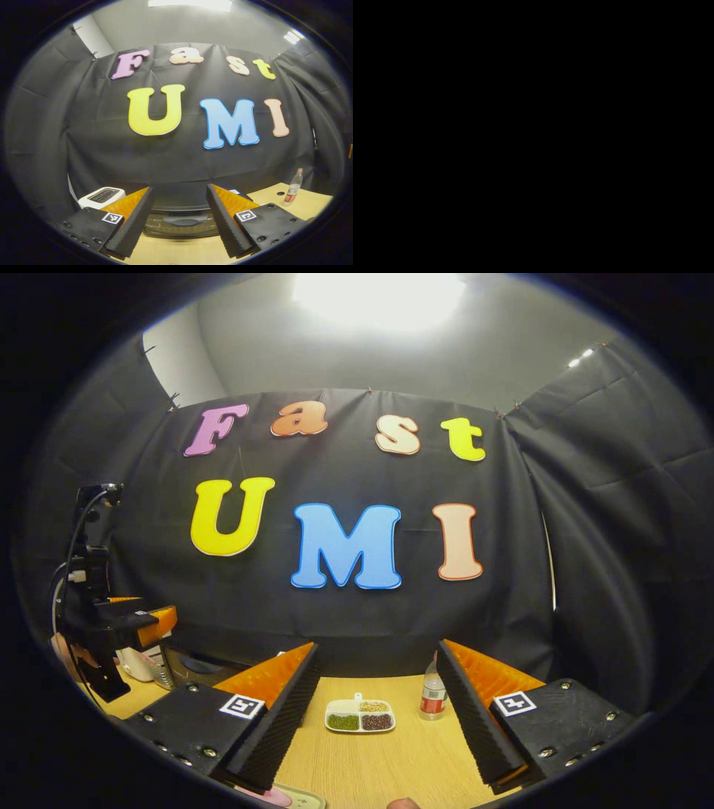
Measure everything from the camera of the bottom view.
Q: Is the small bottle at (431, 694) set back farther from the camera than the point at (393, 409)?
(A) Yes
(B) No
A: B
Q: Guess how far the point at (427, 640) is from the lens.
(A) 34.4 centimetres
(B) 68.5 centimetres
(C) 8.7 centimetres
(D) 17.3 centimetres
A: B
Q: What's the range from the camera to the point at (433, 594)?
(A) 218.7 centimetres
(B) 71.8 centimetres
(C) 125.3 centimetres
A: B
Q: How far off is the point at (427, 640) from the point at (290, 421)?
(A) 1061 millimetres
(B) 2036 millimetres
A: A
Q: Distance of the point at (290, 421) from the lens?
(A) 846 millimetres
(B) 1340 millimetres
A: A
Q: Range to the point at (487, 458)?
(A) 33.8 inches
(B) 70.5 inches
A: A
